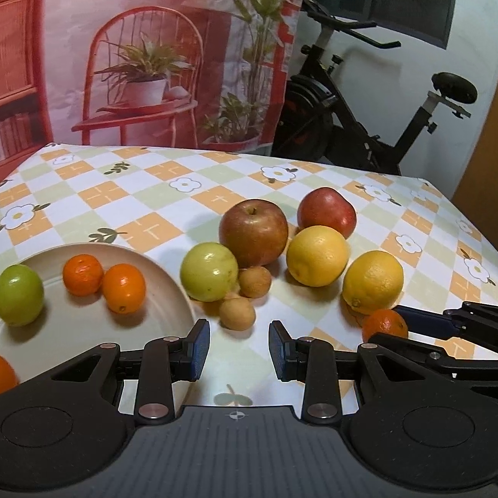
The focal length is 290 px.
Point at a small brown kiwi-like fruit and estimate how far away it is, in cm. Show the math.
Pixel: (254, 280)
Edge pixels: (240, 284), (271, 280)
Size in the image = √((271 − 240)² + (284 − 280)²) = 31 px
Physical size ≈ 2.7 cm
Depth = focal length × physical size / size in the image = 290 × 2.7 / 31 = 25.3 cm
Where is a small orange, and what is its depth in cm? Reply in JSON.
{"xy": [123, 280], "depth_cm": 20.0}
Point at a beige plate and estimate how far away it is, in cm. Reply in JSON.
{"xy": [69, 325], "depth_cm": 19.7}
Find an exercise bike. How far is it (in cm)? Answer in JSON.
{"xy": [305, 133], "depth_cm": 131.2}
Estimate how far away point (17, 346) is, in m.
0.171
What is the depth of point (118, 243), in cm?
28.2
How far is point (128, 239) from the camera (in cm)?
28.8
